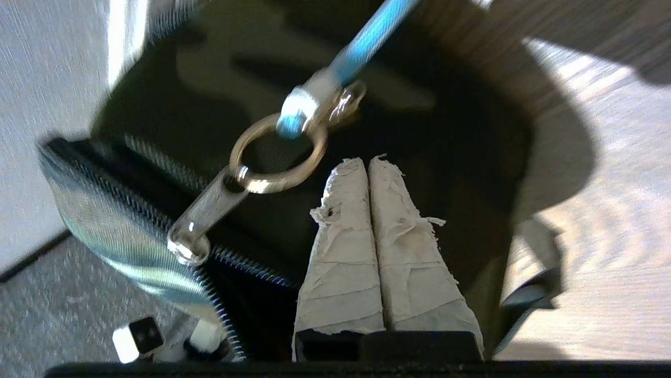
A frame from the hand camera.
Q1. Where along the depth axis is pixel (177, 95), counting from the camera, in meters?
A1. Close to 0.133 meters.

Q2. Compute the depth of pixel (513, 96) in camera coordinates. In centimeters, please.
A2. Pixel (513, 96) sits about 20.0 centimeters away.

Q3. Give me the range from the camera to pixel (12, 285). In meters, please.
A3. Roughly 0.534 meters.

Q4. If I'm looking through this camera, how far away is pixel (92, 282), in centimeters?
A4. Pixel (92, 282) sits about 58.4 centimeters away.

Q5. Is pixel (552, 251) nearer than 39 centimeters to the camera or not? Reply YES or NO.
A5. YES

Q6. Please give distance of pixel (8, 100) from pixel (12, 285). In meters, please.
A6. Looks like 0.464 meters.

